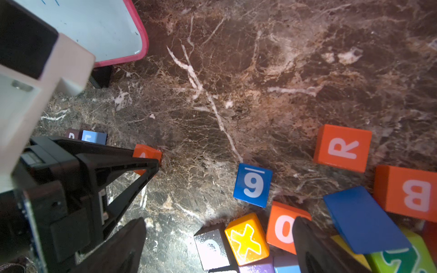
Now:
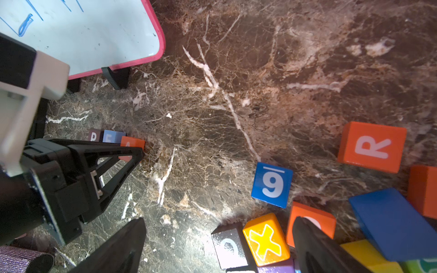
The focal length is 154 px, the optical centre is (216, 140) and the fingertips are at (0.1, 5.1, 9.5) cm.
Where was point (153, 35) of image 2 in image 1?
[135, 33]
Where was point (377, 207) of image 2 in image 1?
[347, 204]
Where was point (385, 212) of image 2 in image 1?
[354, 209]
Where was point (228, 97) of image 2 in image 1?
[212, 99]
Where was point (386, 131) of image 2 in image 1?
[355, 133]
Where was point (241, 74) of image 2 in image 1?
[224, 76]
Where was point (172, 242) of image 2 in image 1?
[155, 246]
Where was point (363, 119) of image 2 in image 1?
[336, 122]
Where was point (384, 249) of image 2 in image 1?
[352, 243]
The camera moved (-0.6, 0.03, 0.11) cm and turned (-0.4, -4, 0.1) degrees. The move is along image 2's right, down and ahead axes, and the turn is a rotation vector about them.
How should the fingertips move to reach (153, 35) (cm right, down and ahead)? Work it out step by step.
In image 1: (135, 33)
Lens distortion: small
Corrected for the turn = (135, 33) rotated by (0.4, 4, -0.1) degrees = (148, 35)
Disparity in x = 148 - 153 = -5 px, too small to triangulate
Depth ~ 17.1 cm
Right of the camera ~ -7.0 cm
Down from the camera ~ -10.9 cm
From the fingertips = (right, down, depth) - fingertips = (-7.0, -10.9, 17.1) - (0.1, 5.1, 9.5) = (-7.1, -16.0, 7.6) cm
Would closing now pinch that exact spot? no
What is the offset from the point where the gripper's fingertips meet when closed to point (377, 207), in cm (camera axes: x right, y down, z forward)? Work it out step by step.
In image 1: (347, 204)
Lens distortion: small, but non-square pixels can throw off triangulation
Depth ~ 10.8 cm
Right of the camera ~ 11.4 cm
Down from the camera ~ 4.4 cm
From the fingertips = (right, down, depth) - fingertips = (11.4, 4.4, 10.8) - (0.1, 5.1, 9.5) = (11.3, -0.7, 1.3) cm
Would closing now pinch that exact spot? no
